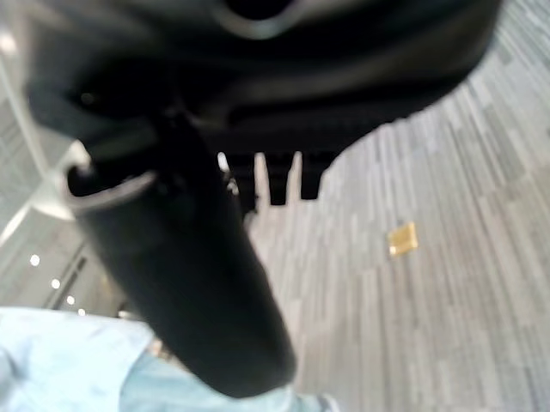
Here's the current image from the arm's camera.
The distance from the camera to the spot at (x=452, y=365) is 0.675m.
Between the spot at (x=523, y=30) and the spot at (x=203, y=295), the distance is 1.190m.
In the depth comparison of the spot at (x=497, y=393) and the spot at (x=523, y=30), the closer one is the spot at (x=497, y=393).
Looking at the spot at (x=203, y=295) and the spot at (x=522, y=388), the camera sits closer to the spot at (x=203, y=295).
The spot at (x=428, y=156) appears at a camera distance of 0.987m.
The spot at (x=522, y=388) lies at a distance from the spot at (x=452, y=365) of about 0.161m.
